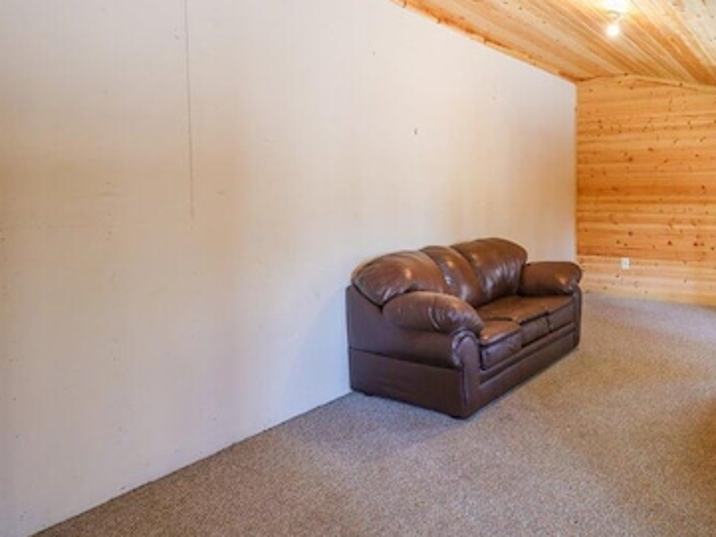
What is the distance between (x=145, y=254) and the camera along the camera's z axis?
2714 millimetres

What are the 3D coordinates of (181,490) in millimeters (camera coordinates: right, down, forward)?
(-735, 960, 2691)

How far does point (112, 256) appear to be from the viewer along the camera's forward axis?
2.61 m

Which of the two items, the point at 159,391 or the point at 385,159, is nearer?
the point at 159,391

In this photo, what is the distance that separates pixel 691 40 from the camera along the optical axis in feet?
12.0

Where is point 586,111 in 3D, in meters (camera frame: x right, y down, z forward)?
(2.92, -2.01, 6.52)

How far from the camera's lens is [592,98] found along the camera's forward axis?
643 cm

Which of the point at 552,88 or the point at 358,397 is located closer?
the point at 358,397

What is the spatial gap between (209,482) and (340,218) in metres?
1.65

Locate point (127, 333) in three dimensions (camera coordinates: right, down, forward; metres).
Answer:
(-0.97, 0.27, 2.68)

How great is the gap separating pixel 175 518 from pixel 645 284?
570cm

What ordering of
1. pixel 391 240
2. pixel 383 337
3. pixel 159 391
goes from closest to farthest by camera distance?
pixel 159 391 → pixel 383 337 → pixel 391 240

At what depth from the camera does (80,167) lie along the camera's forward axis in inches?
97.8

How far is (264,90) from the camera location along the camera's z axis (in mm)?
3102

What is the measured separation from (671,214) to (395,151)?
3.96 meters

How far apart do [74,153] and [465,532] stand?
85.1 inches

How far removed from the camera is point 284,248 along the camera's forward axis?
3.30 meters

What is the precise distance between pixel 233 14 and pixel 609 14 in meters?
2.46

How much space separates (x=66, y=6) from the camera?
2382mm

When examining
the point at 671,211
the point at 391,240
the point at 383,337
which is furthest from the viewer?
the point at 671,211

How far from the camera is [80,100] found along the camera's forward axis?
8.05ft

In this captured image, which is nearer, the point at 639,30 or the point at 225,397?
the point at 225,397

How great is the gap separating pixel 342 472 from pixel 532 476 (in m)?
0.88
